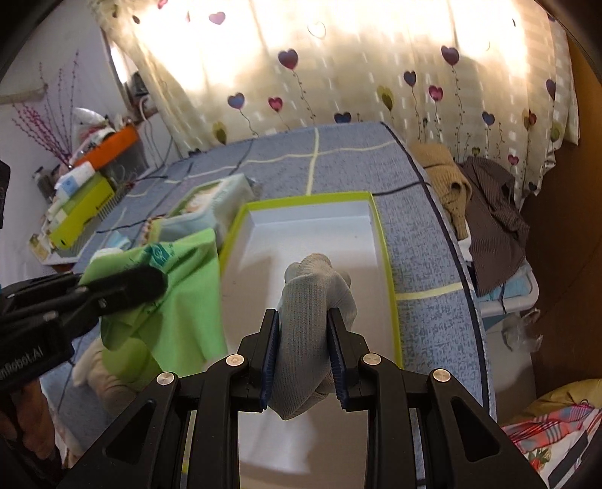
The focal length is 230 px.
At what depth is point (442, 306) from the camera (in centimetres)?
16.6

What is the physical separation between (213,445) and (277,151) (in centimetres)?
50.1

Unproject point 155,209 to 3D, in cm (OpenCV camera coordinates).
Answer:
(-30.7, -9.8, 41.9)

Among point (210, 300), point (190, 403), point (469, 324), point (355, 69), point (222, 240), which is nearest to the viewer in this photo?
point (190, 403)

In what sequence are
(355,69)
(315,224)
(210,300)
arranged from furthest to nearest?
(355,69), (315,224), (210,300)

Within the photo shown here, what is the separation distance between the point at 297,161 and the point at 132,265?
36.2 cm

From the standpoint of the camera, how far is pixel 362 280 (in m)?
0.208

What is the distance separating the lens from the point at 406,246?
0.722ft

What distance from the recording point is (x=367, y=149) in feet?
1.249

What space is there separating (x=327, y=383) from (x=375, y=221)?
162mm

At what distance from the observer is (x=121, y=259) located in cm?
9.7

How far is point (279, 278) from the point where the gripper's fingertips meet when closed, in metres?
0.103

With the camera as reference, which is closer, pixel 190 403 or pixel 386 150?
pixel 190 403

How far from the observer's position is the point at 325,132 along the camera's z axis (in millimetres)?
484

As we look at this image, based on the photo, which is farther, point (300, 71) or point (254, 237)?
point (300, 71)

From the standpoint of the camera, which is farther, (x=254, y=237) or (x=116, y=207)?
(x=116, y=207)

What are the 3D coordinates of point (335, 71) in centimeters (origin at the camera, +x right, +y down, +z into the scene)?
(8.8, -46.7, 44.4)

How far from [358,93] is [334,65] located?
10.2 cm

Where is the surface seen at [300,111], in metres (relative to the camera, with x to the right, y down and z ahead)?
(0.001, -0.416, 0.575)

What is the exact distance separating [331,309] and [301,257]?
13.6 centimetres

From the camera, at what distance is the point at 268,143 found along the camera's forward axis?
20.01 inches

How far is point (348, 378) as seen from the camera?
7.0 cm

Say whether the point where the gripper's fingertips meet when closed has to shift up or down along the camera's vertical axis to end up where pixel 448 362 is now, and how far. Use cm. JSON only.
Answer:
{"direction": "down", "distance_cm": 4.4}

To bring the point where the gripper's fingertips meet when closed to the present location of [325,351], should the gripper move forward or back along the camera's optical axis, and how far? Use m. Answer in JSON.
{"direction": "back", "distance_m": 0.031}

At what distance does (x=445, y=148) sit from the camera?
44.2 centimetres

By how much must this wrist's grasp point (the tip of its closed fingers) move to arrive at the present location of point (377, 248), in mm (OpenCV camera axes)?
(74, -44, 86)

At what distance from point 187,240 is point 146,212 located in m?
0.415
